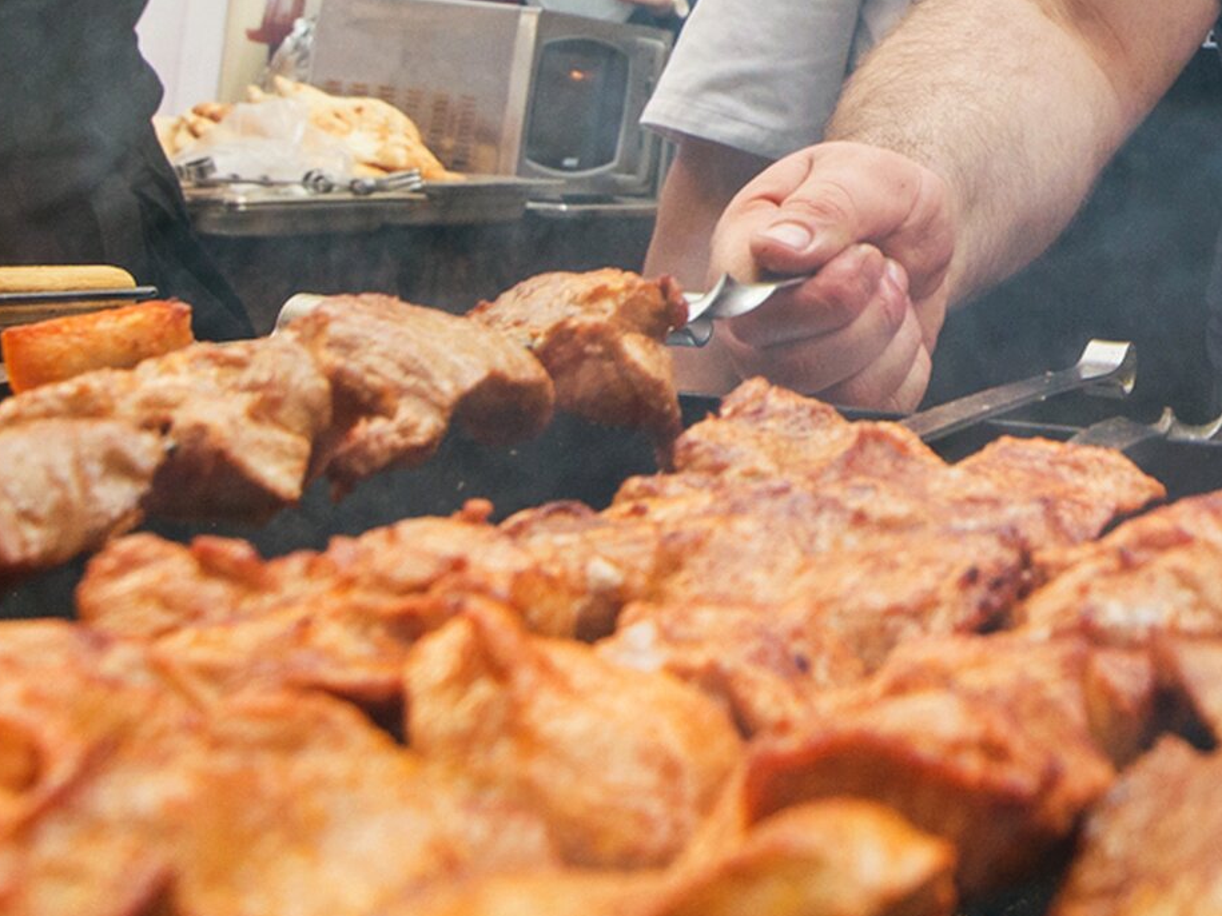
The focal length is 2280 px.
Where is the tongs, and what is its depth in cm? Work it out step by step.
Pixel: (307, 180)
Edge pixels: (176, 171), (424, 183)
Apparent span = √((424 − 176)² + (183 − 171)²) = 248 px
Real span ≈ 30.6 cm
Depth = focal length × real span ÷ apparent span = 2280 × 30.6 ÷ 248 = 281.3 cm
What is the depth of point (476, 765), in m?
0.592
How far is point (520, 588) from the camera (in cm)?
71.4
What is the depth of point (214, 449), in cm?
83.4
